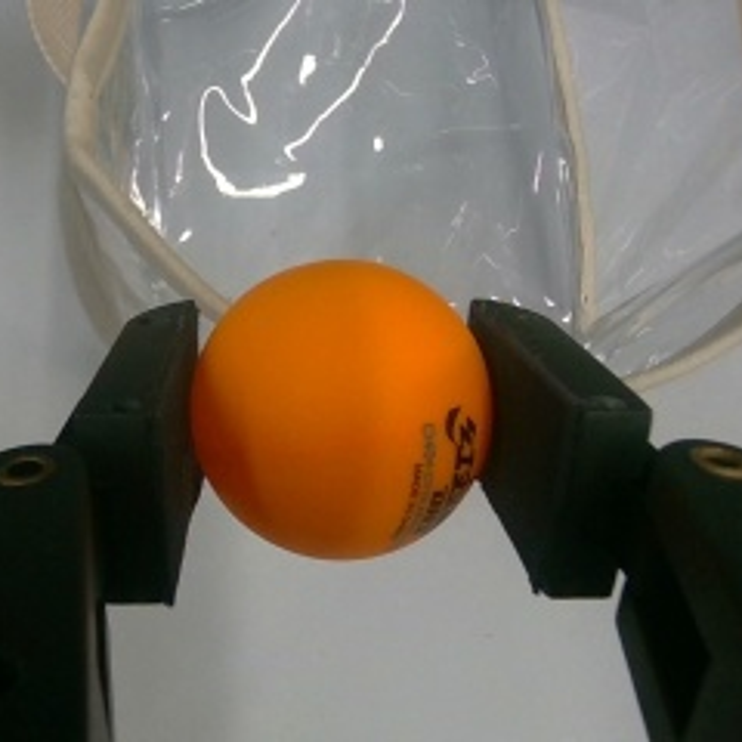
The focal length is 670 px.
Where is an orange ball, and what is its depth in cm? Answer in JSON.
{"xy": [338, 384], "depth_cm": 8.5}
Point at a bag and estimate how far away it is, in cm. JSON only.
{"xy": [613, 162], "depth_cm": 35.0}
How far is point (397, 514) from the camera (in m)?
0.088
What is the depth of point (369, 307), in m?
0.090
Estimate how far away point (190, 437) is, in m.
0.096
